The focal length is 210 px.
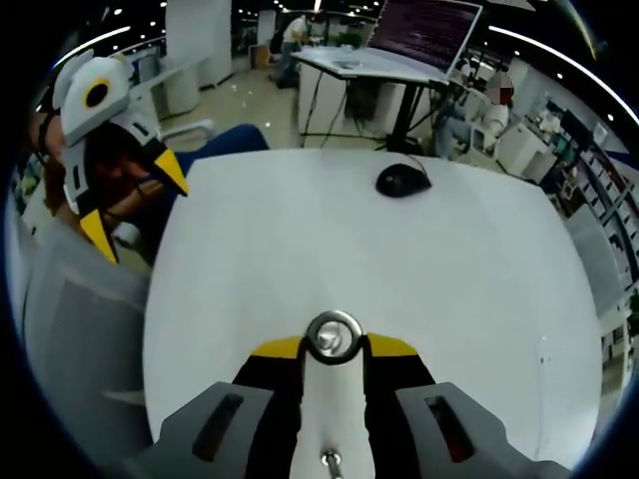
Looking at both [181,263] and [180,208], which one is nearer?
[181,263]

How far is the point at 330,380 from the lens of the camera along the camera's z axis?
17.9cm

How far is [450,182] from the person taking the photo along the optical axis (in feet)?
1.24

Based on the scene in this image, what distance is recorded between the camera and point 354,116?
2.03 m

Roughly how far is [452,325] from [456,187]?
0.29 metres

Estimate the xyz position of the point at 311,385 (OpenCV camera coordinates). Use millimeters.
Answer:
(-16, 141, 174)

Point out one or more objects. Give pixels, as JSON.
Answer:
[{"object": "washer", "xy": [334, 336]}]

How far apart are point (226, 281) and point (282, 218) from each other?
0.374ft

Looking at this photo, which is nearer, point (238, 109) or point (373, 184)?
point (373, 184)

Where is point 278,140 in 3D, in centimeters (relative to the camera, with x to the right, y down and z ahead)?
(-45.0, -94.3, 174.1)

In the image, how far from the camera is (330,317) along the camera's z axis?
0.425ft

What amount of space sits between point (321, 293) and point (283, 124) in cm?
219.3

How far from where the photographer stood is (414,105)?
1306 mm

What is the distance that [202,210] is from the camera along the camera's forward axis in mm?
280

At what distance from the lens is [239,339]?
192mm

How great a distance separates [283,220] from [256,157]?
167 mm

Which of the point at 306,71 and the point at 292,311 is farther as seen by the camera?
the point at 306,71

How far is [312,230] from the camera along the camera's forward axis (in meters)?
0.28
